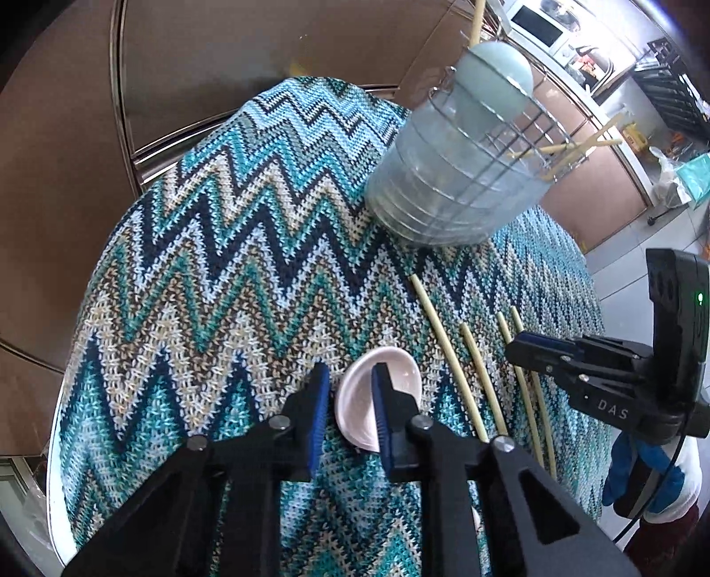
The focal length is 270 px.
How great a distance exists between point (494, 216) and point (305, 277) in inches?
5.68

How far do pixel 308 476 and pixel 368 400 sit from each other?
0.060 metres

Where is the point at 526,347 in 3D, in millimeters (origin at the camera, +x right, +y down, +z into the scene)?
(130, 36, 170)

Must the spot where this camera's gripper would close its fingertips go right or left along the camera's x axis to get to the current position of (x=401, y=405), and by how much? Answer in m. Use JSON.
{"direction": "right", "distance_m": 0.018}

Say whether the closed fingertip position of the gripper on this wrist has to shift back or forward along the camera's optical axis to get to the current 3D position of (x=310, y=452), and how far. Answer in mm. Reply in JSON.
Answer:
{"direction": "back", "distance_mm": 62}

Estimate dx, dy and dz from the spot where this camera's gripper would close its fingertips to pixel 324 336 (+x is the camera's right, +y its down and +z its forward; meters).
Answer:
(-0.014, -0.015, 0.009)

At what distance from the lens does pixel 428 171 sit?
0.140m

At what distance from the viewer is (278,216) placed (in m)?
0.159

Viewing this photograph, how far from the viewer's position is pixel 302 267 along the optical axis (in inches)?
5.96

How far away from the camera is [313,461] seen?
6.8cm

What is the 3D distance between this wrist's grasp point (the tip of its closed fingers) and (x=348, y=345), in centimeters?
1.6

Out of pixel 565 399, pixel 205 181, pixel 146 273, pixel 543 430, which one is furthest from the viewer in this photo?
pixel 565 399

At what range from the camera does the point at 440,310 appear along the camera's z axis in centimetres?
17.8

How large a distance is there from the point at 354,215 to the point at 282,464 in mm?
161

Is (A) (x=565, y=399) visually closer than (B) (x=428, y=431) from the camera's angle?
No

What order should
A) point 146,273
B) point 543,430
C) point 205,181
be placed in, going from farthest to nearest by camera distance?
point 543,430 → point 205,181 → point 146,273

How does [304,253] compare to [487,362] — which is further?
[487,362]

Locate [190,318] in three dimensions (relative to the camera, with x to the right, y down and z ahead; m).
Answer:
(-0.078, 0.010, 0.116)

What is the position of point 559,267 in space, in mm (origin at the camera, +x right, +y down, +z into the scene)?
(298, -45, 304)

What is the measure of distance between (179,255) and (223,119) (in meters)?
0.226

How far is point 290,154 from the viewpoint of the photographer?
0.186 metres

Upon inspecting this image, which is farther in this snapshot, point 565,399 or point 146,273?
point 565,399

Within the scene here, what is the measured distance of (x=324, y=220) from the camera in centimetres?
17.2

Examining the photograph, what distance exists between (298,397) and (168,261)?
3.87 inches

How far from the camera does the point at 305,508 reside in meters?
0.099

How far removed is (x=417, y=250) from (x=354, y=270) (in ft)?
0.193

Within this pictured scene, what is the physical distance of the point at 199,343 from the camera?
113 mm
